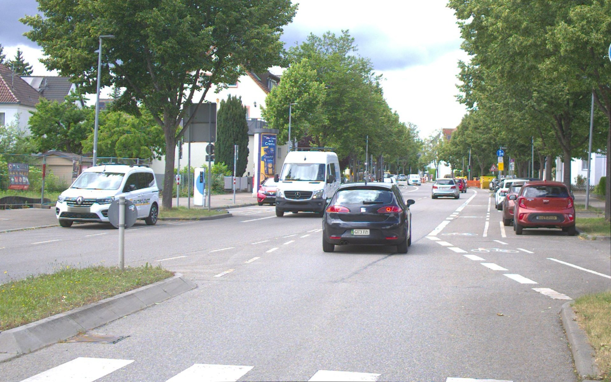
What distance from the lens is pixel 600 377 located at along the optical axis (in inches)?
325

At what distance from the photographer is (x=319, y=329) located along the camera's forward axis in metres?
10.8

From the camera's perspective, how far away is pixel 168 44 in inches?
1417

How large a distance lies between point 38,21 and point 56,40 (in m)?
0.89

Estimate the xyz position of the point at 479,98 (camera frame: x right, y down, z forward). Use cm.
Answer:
(853, -425, 5279)

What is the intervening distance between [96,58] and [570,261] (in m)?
22.0

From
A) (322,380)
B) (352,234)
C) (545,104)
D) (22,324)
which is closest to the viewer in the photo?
(322,380)

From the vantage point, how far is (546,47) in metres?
30.0

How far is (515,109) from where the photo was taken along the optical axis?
57143 millimetres

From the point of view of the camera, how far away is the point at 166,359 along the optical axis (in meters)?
8.96

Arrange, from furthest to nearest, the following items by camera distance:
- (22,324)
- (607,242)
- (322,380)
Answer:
(607,242), (22,324), (322,380)

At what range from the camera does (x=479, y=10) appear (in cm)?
3213

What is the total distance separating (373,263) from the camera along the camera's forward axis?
63.3ft

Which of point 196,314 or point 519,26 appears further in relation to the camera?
point 519,26

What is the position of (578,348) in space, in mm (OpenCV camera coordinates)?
(2459, 1429, 9753)

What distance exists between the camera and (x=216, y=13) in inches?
1533

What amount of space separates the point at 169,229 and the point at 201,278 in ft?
46.9

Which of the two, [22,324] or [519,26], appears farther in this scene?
[519,26]

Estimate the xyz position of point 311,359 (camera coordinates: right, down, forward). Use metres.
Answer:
(0.07, 1.42, 9.05)

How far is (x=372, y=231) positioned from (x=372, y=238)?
0.48ft

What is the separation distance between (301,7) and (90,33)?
7503 millimetres

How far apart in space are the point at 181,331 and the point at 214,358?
169 centimetres

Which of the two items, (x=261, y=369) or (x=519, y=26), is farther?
(x=519, y=26)
